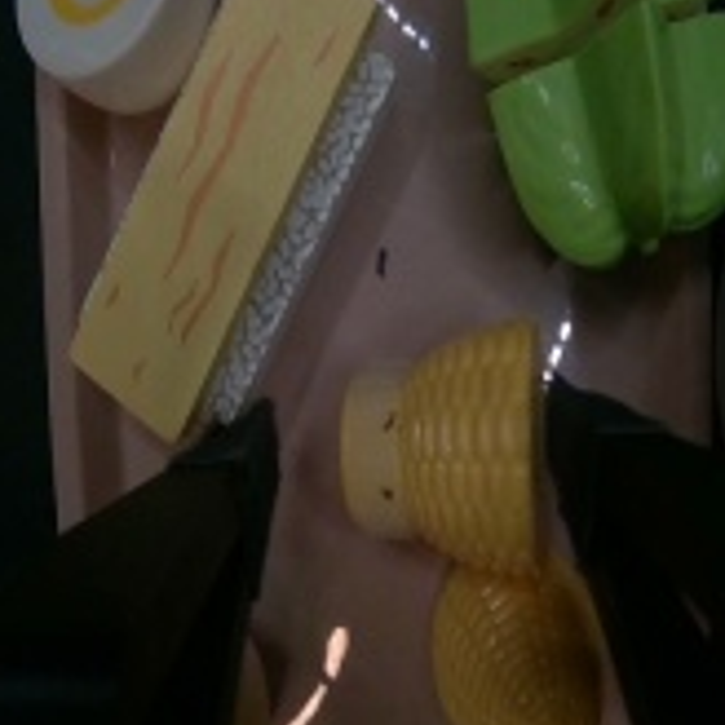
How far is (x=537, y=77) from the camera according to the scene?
0.14 m

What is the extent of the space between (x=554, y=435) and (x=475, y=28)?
0.07 m

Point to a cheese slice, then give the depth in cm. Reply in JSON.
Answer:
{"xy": [218, 174], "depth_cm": 14.3}

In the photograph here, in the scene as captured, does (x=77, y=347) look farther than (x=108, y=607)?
Yes

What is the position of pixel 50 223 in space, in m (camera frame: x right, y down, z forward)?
(-0.074, -0.025, 0.164)

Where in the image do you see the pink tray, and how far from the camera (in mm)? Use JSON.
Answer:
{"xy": [134, 461], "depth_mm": 178}

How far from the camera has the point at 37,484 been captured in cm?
17.8

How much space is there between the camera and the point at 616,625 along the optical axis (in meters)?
0.12

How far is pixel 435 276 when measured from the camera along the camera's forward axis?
0.17m

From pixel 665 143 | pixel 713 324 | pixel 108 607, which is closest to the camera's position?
pixel 108 607

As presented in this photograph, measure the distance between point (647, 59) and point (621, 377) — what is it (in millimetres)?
64

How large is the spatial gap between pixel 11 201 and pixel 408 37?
10.5cm

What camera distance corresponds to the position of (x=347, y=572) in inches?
7.00

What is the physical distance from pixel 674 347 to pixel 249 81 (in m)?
0.11

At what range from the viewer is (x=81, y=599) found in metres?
0.08

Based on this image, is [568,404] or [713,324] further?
[713,324]

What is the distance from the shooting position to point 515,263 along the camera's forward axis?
0.567ft

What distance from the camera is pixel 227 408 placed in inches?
5.90

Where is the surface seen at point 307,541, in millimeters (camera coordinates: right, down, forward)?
(-14, 34, 178)
